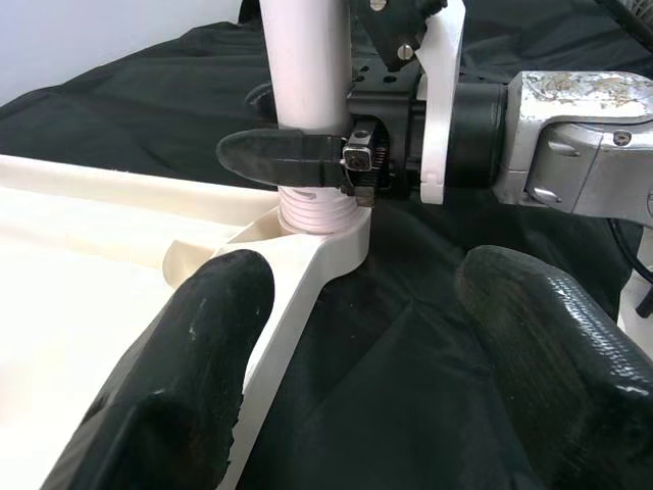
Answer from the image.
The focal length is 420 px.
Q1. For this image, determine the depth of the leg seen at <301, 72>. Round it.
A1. 0.17m

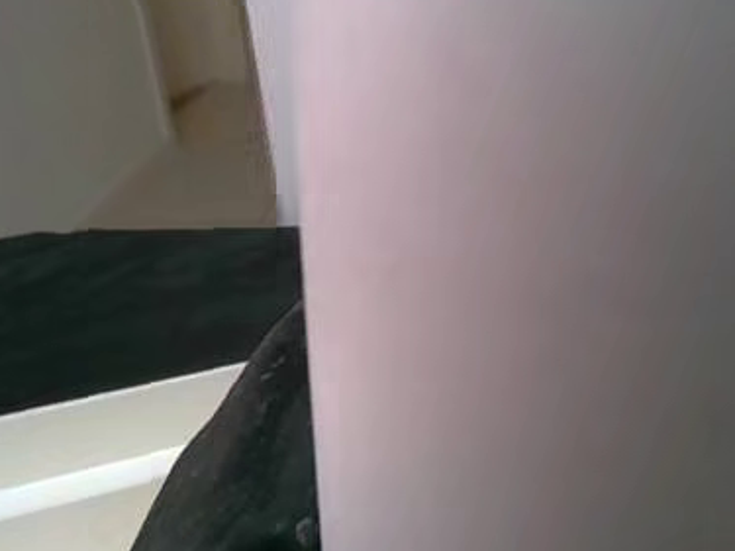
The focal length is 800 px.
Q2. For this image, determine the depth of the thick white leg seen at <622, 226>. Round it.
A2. 0.05m

